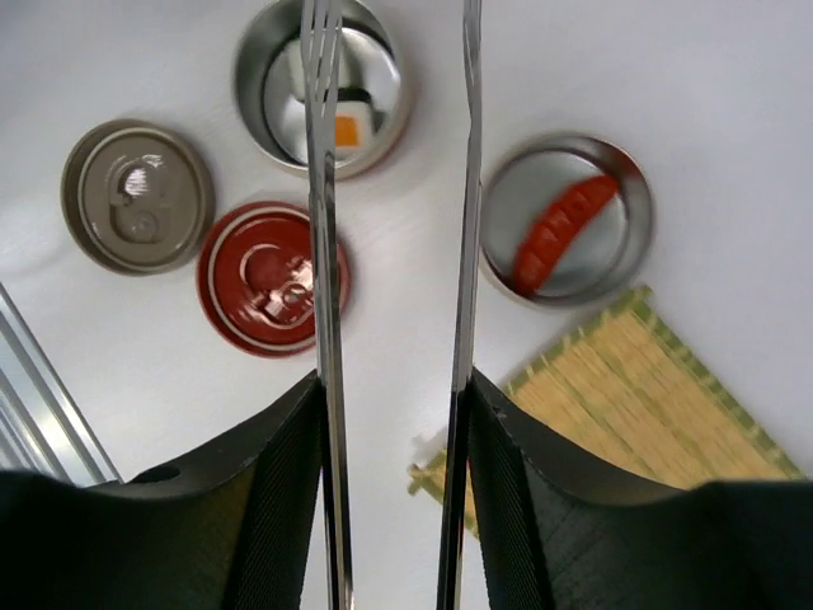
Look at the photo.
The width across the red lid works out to 88 mm.
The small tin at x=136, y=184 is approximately 120 mm in width.
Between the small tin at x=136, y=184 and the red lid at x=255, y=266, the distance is 114 mm.
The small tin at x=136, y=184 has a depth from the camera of 382 mm.
